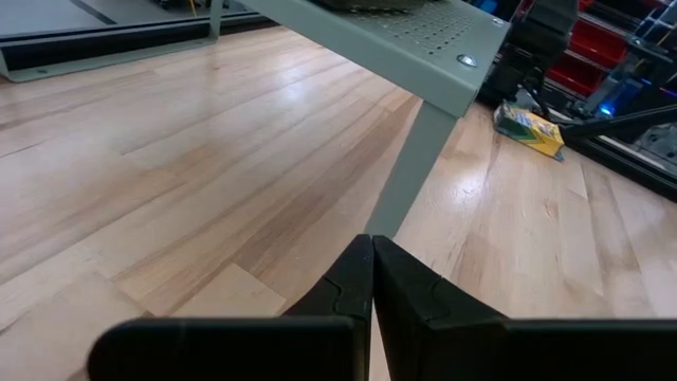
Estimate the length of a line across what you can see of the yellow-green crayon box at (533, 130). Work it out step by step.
Real size ≈ 11.0 cm
Opposite edges: (495, 112), (563, 145)
Size in the image = √((563 − 495)² + (145 − 112)²) = 76 px
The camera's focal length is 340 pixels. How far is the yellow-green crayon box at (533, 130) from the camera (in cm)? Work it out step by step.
Depth = focal length × real size / size in the image = 340 × 11.0 / 76 = 49.2 cm
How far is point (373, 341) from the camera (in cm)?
20.4
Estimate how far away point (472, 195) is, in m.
0.363
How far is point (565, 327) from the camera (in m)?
0.035
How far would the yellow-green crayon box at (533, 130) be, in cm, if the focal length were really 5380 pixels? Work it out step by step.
Depth = focal length × real size / size in the image = 5380 × 11.0 / 76 = 778.7 cm
